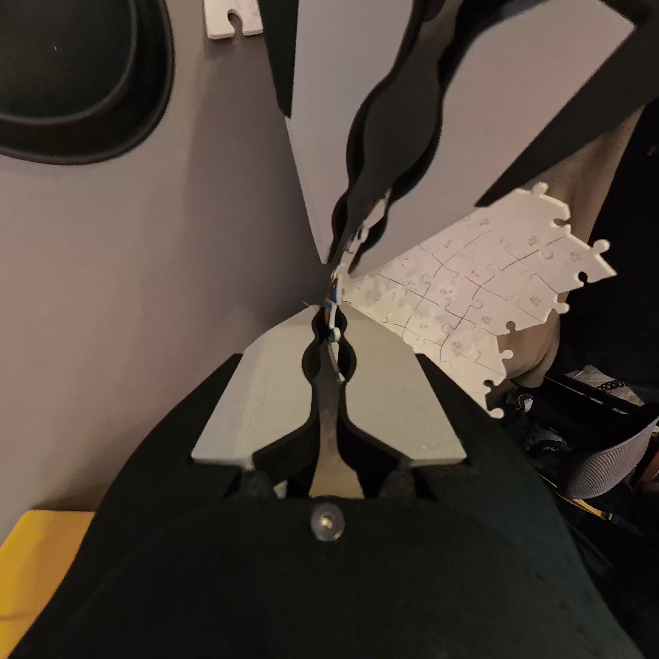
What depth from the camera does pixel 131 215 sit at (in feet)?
0.382

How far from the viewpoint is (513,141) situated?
6.8 cm

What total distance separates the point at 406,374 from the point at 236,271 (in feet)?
0.333

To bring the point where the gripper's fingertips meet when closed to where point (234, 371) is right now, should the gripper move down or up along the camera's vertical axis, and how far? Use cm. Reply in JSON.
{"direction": "down", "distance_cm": 2.3}

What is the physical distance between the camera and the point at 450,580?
0.139 ft

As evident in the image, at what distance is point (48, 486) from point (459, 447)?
7.65 inches

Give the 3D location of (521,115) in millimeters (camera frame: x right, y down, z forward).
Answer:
(44, -49, 64)

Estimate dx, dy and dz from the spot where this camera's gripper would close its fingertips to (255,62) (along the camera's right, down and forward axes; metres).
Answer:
(-0.031, -0.102, -0.026)

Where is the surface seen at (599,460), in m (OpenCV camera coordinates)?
(0.294, 0.143, 0.302)

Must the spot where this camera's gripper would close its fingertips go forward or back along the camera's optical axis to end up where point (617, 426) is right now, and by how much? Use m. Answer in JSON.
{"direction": "forward", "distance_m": 0.199}

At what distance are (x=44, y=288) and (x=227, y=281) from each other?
7.1 centimetres

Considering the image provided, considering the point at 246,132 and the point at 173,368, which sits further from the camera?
the point at 173,368

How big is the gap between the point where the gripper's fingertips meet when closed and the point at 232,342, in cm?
5.9

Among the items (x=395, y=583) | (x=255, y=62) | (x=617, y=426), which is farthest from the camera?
(x=617, y=426)

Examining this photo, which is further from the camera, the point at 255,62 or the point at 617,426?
the point at 617,426

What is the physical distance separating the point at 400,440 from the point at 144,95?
0.476 feet

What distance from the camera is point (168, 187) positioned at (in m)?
0.118

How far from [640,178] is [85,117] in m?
0.360

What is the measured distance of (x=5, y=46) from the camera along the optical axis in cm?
8.1

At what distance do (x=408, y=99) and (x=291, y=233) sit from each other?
96mm

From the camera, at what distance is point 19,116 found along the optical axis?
0.284ft

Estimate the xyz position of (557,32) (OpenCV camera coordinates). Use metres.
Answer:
(0.043, -0.057, 0.053)

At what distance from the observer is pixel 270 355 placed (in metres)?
0.093

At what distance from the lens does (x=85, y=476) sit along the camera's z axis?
0.146 metres

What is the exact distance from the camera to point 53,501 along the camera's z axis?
143 millimetres

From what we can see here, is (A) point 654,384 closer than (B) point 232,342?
No

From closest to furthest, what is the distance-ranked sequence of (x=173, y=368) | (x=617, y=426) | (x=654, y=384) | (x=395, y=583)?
(x=395, y=583)
(x=173, y=368)
(x=654, y=384)
(x=617, y=426)
